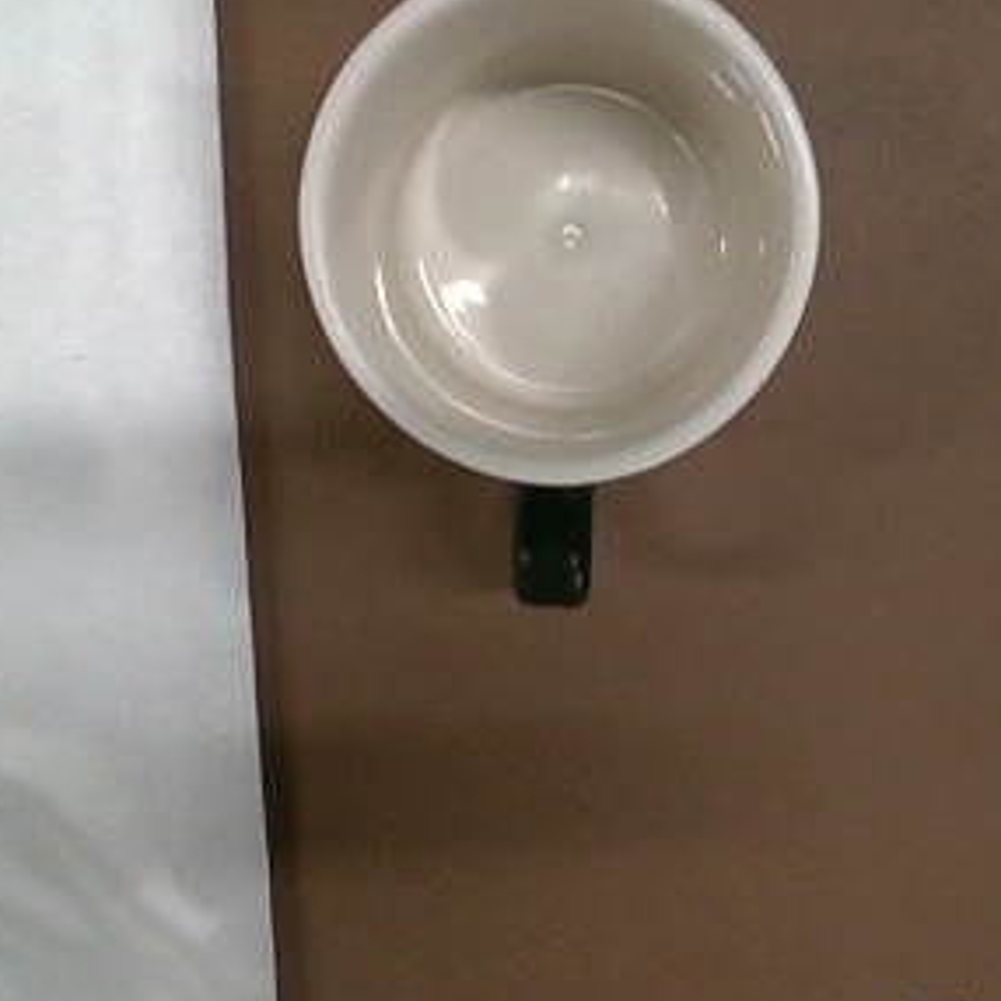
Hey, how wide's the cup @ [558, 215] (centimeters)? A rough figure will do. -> about 9 cm
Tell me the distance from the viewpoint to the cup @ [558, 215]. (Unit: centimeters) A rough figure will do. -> about 33 cm
